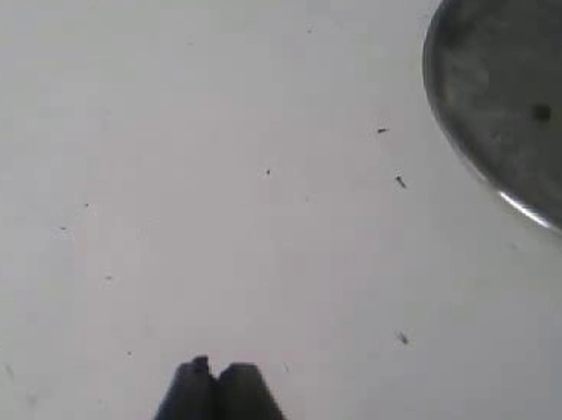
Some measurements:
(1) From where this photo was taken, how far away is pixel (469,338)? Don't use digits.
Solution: twenty-five centimetres
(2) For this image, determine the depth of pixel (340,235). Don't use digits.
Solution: twenty-nine centimetres
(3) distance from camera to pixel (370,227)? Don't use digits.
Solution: twenty-nine centimetres
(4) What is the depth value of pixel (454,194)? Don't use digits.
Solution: thirty centimetres
